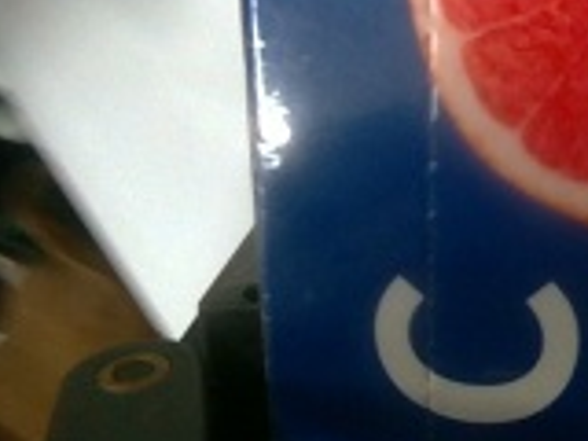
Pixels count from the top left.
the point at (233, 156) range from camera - 0.255 meters
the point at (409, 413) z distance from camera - 0.070 meters
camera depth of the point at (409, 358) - 0.069 meters
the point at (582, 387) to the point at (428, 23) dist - 0.033 meters
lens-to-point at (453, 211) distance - 0.063 meters
